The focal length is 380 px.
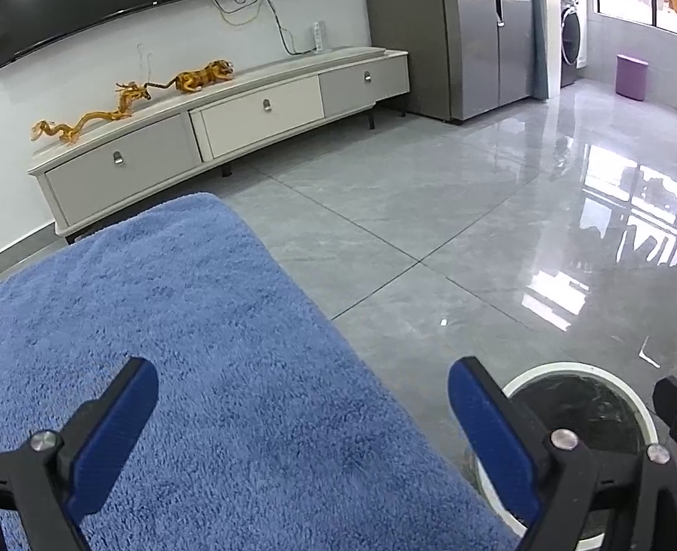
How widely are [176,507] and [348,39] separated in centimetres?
216.8

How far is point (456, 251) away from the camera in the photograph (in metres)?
1.045

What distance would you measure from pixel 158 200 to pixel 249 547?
1.568 meters

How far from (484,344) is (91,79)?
1631 millimetres

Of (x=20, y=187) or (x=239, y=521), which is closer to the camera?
(x=239, y=521)

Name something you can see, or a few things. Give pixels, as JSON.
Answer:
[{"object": "blue fleece cover", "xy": [159, 367]}]

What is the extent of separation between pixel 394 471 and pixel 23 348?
32.0 cm

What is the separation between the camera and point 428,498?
16.2 centimetres

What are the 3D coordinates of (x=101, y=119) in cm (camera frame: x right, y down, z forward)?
(-92.8, -61.0, 121.1)

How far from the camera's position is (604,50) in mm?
2455

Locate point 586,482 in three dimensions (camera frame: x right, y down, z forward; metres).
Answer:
(0.051, 0.042, 0.057)

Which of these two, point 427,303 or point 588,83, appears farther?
point 588,83

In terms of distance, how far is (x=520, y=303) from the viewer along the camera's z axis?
863 millimetres

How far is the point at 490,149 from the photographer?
1.568 meters

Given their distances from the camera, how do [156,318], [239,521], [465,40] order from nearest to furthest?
[239,521] < [156,318] < [465,40]

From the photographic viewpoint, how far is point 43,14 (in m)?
0.831

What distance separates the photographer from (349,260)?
105.9 cm

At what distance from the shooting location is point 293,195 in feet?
4.540
